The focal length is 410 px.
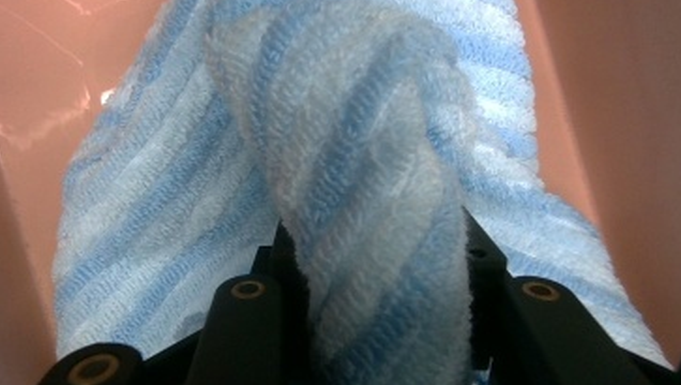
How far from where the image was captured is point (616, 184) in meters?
0.165

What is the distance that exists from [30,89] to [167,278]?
78 millimetres

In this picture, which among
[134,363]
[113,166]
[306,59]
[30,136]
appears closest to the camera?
[134,363]

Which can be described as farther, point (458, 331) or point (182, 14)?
point (182, 14)

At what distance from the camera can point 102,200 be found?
0.339 feet

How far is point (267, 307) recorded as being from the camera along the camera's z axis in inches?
2.67

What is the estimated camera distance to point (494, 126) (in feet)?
0.420

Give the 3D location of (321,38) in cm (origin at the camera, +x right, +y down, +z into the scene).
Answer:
(-0.4, -3.2, 8.4)

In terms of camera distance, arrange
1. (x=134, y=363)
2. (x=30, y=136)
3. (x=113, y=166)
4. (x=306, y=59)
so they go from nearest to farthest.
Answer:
1. (x=134, y=363)
2. (x=306, y=59)
3. (x=113, y=166)
4. (x=30, y=136)

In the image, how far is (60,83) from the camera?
0.126m

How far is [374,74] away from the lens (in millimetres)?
79

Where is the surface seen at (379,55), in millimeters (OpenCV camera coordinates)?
(8, -27, 81)

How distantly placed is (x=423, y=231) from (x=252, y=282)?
32 millimetres

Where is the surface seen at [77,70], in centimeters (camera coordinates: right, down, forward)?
(-8.3, -3.9, 12.7)

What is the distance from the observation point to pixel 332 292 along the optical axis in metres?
0.072

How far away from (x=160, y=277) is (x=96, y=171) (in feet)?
0.104

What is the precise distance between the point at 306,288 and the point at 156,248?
0.051m

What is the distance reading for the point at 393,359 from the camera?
0.067 metres

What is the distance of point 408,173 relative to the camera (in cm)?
7.2

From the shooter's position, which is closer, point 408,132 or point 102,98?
point 408,132

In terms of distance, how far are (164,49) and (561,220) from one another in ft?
0.424

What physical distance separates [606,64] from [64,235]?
0.626 feet
